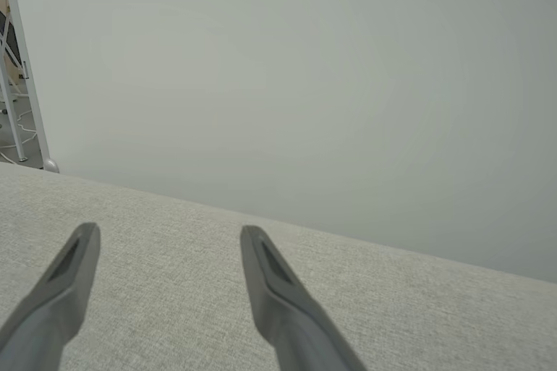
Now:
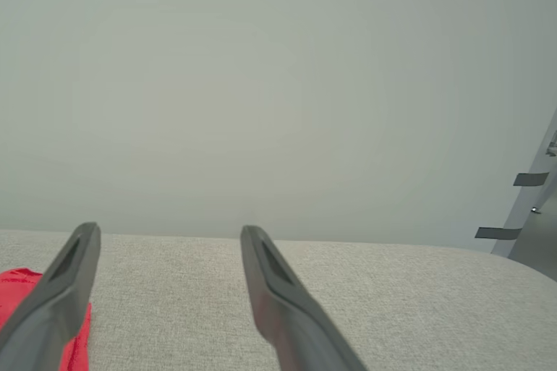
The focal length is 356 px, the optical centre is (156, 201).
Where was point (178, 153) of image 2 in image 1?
[408, 137]
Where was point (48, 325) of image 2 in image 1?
on the gripper
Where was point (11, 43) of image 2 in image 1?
out of view
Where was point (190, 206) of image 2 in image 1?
[405, 210]
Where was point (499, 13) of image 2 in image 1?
out of view
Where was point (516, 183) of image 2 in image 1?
out of view
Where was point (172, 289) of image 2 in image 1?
[448, 341]
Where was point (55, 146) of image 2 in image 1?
[239, 112]
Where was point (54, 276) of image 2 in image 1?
on the gripper
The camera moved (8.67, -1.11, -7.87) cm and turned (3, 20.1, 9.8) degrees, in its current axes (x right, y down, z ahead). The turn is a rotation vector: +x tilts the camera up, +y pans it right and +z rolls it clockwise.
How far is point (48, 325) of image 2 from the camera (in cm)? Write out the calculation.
Same point in image 1: it moves with the camera, so can't triangulate
Depth ≈ 7.7 cm
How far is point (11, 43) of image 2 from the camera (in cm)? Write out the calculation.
Same point in image 1: out of view, so can't triangulate
Depth ≈ 54.1 cm
